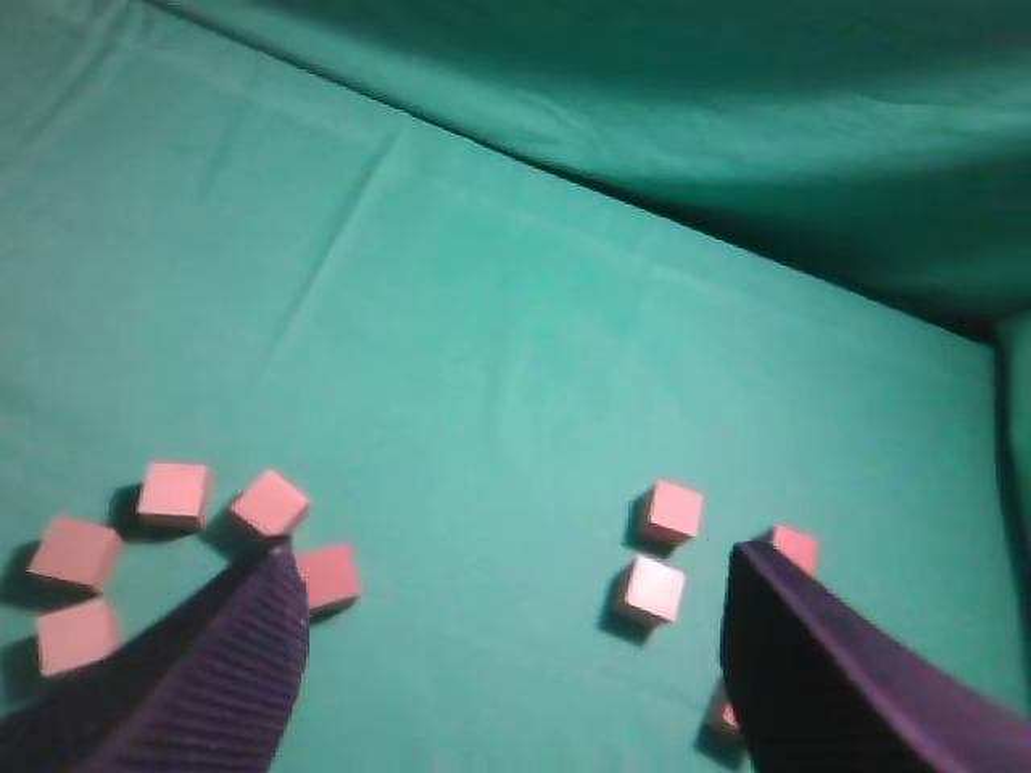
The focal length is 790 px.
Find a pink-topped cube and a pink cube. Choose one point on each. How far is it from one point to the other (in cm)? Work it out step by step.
Pink-topped cube: at (274, 506), depth ~ 44.0 cm
Pink cube: at (76, 554), depth ~ 40.4 cm
Gap in the image plane ~ 9.1 cm
Depth gap = 44.0 - 40.4 = 3.6 cm
Distance = sqrt(gap in the image plane**2 + depth gap**2) = sqrt(9.1**2 + 3.6**2) = 9.8 cm
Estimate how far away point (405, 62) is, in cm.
64.0
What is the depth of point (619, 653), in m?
0.472
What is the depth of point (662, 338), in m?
0.590
